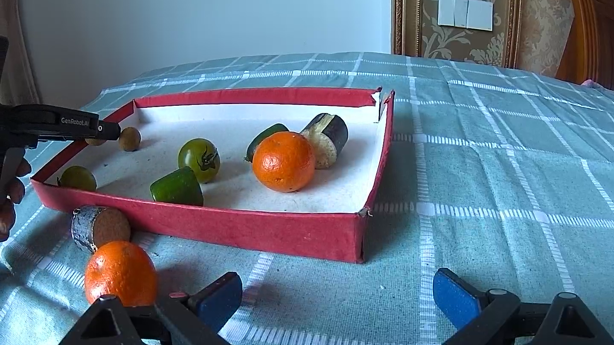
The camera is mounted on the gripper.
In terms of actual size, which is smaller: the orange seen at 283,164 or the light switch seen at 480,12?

orange

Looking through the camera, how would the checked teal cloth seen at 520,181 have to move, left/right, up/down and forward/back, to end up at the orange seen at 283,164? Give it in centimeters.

left: 18.4, up: 0.9 and back: 2.5

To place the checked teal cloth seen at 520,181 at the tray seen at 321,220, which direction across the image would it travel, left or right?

left

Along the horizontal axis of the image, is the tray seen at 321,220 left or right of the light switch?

left

